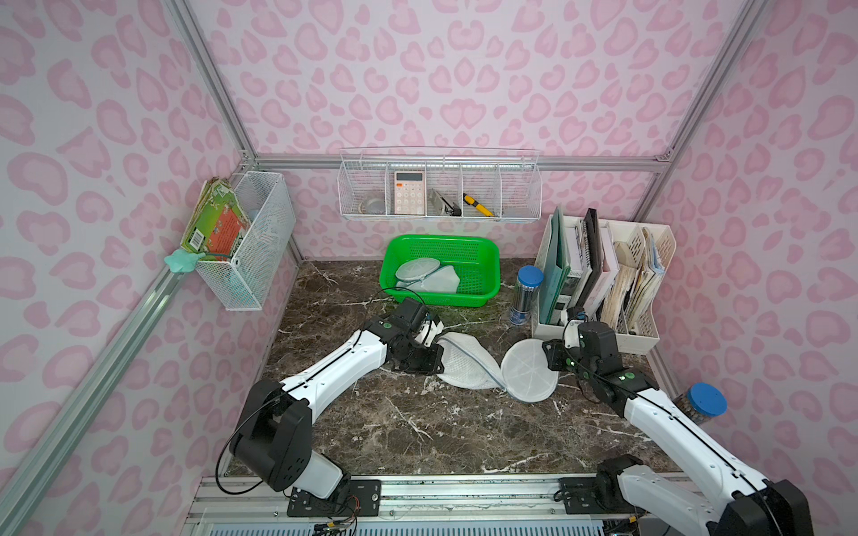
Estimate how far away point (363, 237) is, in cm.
120.4
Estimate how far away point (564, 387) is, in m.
0.92
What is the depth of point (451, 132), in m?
0.93
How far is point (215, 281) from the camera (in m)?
0.74
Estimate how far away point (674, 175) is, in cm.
97.7
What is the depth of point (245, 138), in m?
0.90
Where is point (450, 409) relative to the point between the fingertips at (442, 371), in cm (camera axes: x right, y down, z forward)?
2.0, 11.3, 5.2
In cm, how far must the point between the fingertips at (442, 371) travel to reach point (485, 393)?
16.2
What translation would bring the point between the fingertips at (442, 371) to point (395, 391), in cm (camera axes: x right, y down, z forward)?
-12.9, 7.7, 8.8
